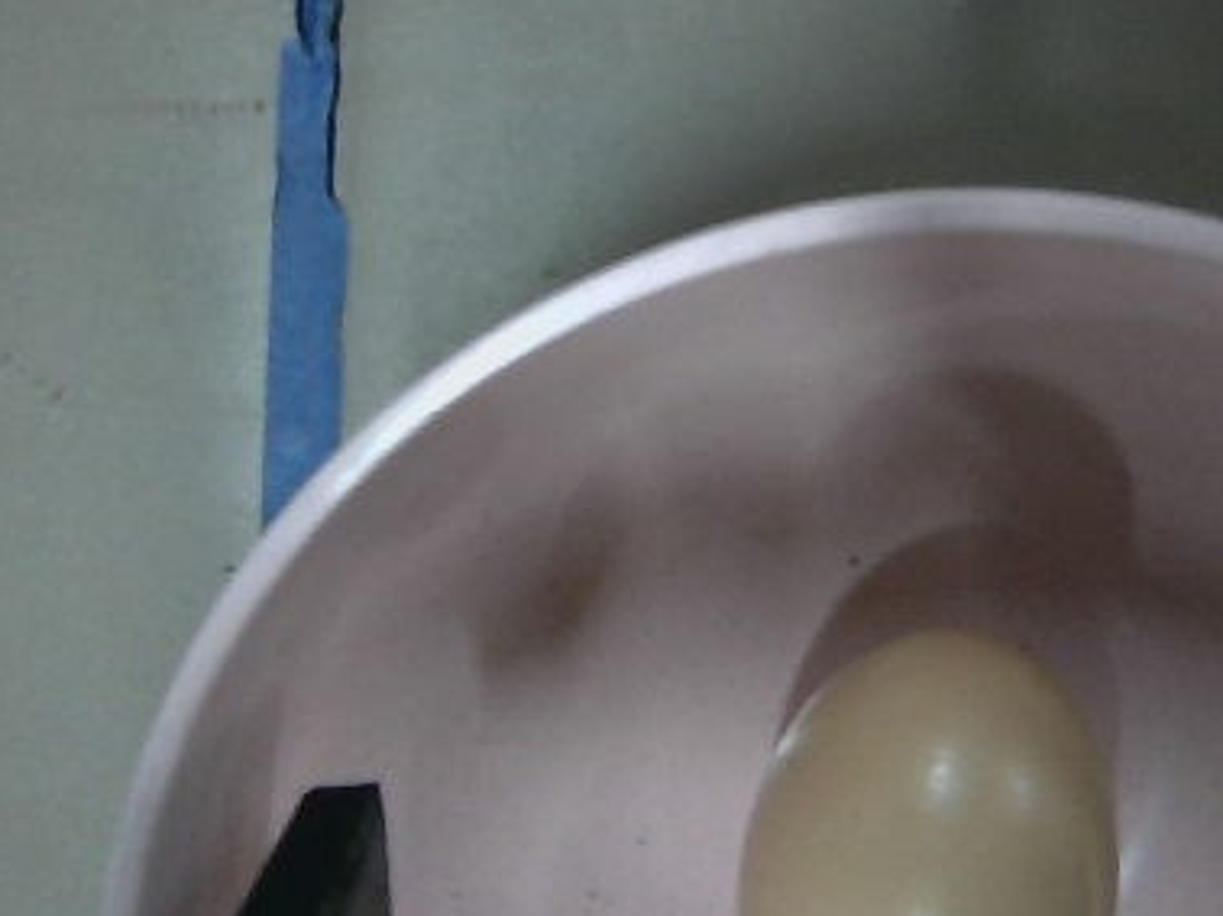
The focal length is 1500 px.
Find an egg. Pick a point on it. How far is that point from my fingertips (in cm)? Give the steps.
Where the fingertips would meet: pixel (833, 819), depth ≈ 16.0 cm
Egg: pixel (926, 888), depth ≈ 16.1 cm
Forward = object depth − fingertip depth = 16.1 − 16.0 = 0.1 cm
Right of the fingertips ≈ 1.0 cm
Down from the fingertips ≈ 0.8 cm
Distance = √(forward² + right² + down²) = √(0.1² + 1.0² + 0.8²) = 1.3 cm
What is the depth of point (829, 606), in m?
0.190
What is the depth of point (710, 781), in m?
0.192
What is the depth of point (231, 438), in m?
0.196
